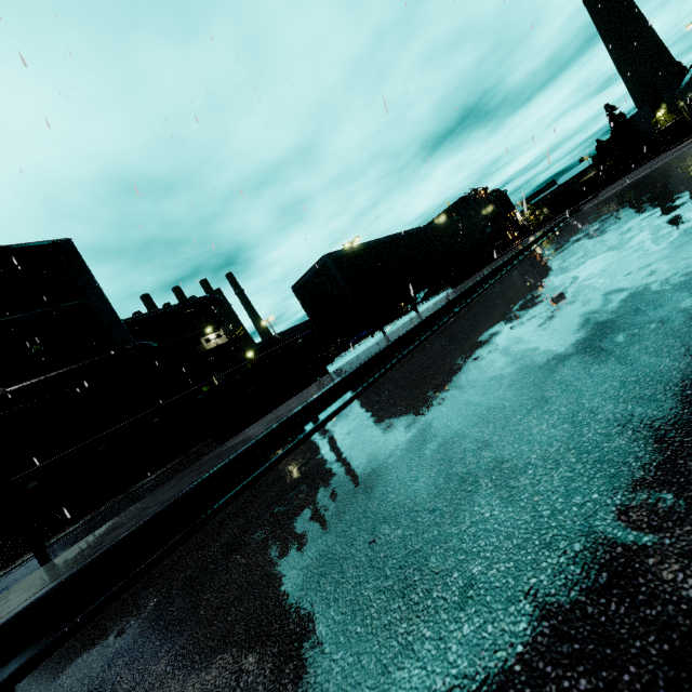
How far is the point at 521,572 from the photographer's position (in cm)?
81

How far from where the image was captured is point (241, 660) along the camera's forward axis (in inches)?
42.6

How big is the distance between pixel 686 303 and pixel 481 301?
5.28 metres

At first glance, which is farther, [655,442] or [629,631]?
[655,442]

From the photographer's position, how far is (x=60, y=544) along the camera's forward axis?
893cm

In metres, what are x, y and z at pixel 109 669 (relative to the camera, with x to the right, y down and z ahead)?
(-1.03, 1.41, 1.50)

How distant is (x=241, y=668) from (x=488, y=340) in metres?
2.97

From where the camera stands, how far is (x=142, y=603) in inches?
79.3

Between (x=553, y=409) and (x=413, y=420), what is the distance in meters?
1.01

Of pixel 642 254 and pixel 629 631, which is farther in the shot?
pixel 642 254

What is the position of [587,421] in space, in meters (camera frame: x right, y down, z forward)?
(0.85, 0.26, 1.21)

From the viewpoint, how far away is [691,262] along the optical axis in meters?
2.11

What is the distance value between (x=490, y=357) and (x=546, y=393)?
3.66ft

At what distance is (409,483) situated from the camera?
1527 mm

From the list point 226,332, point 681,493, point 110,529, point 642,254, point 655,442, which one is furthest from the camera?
point 226,332

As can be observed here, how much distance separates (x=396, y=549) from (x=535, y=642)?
544 millimetres

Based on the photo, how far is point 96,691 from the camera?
140 centimetres

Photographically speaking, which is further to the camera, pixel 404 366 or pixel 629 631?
pixel 404 366

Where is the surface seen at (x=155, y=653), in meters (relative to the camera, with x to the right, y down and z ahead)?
(-0.78, 1.26, 1.41)

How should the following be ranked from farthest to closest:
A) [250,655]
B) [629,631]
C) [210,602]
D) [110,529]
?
[110,529] → [210,602] → [250,655] → [629,631]

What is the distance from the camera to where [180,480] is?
15.2 ft

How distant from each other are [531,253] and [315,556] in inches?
506

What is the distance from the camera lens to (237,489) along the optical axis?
10.2 ft
